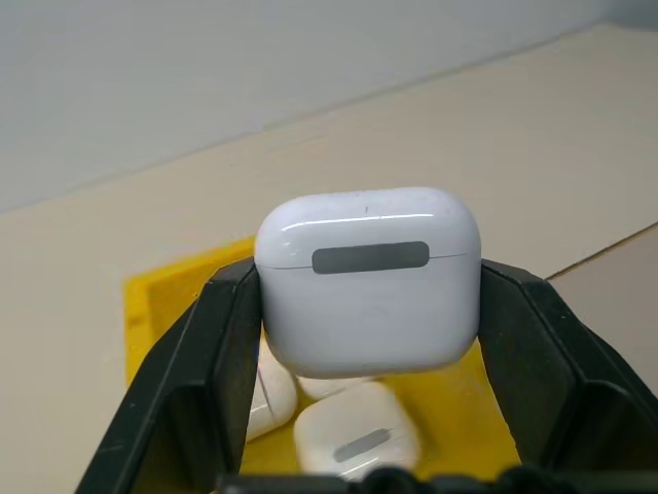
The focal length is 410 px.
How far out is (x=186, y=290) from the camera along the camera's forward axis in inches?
7.78

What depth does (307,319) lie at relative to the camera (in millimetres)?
89

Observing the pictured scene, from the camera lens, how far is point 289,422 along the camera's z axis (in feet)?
0.610

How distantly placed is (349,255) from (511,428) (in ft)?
0.148

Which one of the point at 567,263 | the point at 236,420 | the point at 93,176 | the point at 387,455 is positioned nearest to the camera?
the point at 236,420

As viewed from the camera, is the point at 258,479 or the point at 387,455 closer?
the point at 258,479

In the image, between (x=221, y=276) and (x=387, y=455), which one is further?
(x=387, y=455)

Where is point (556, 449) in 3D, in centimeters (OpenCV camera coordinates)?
(3.7, 3.3, 6.5)

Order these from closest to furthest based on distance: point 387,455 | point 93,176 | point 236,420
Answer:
point 236,420, point 387,455, point 93,176

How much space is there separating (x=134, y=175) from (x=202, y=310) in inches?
17.52

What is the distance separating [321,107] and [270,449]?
1.409 ft

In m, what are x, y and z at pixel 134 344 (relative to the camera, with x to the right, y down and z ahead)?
(-0.075, 0.036, 0.154)

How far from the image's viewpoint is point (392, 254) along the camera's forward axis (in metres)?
0.085

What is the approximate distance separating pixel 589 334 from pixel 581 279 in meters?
0.216

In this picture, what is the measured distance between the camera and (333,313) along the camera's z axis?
0.290ft

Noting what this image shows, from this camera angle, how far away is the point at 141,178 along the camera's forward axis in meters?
0.451

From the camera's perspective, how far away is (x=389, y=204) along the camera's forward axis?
0.286 ft

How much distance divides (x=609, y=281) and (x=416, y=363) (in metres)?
0.215

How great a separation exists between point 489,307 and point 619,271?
0.217 metres

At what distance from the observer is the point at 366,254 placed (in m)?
0.086

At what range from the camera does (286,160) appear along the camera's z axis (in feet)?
1.452

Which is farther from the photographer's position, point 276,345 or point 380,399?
point 380,399

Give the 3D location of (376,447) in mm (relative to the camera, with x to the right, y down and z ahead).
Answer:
(19, 77, 156)
